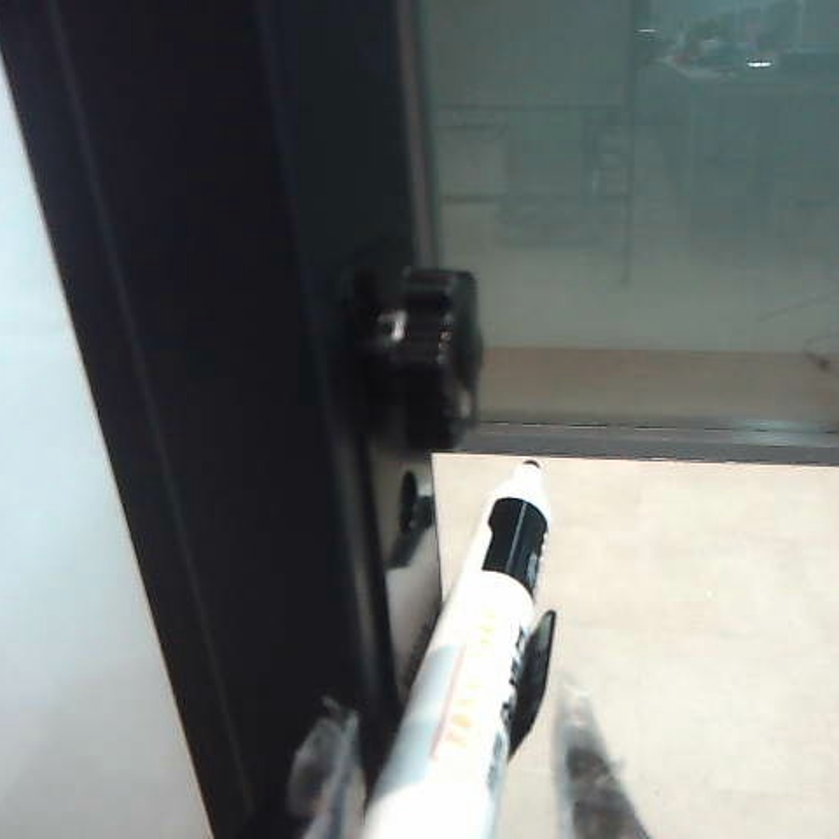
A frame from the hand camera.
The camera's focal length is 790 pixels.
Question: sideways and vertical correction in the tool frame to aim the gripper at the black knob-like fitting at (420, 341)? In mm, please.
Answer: 4 mm to the left, 42 mm up

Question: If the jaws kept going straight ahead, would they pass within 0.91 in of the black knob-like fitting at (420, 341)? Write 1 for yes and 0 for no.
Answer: 0

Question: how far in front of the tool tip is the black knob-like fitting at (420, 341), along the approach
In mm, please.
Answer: 20 mm

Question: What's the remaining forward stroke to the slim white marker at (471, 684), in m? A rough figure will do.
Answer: 0.01 m

